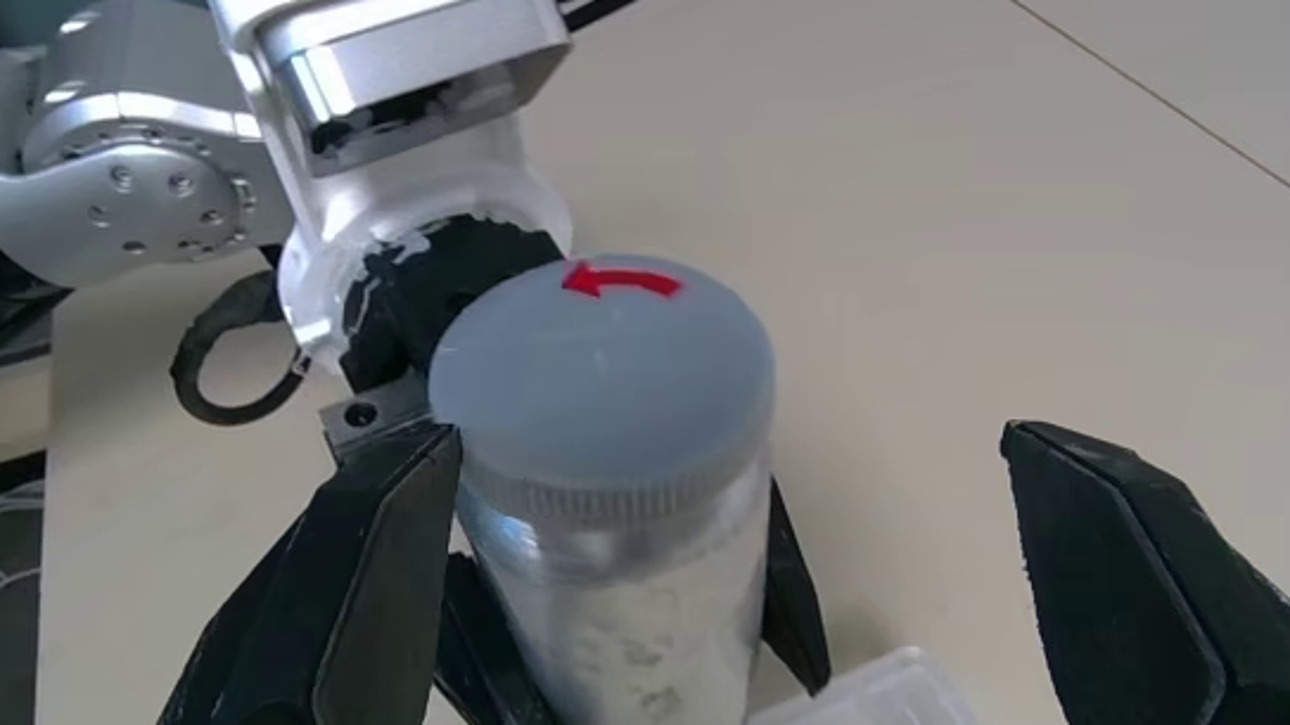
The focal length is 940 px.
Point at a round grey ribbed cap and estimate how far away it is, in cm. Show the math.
Pixel: (605, 385)
Edge pixels: (430, 388), (774, 388)
Size in pixels = 774 - 430 = 344 px
Actual size: about 4.6 cm
Depth = focal length * actual size / size in pixels = 940 * 4.6 / 344 = 12.6 cm
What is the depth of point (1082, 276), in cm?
42.9
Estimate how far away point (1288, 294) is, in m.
0.418
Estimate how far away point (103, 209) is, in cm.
19.8
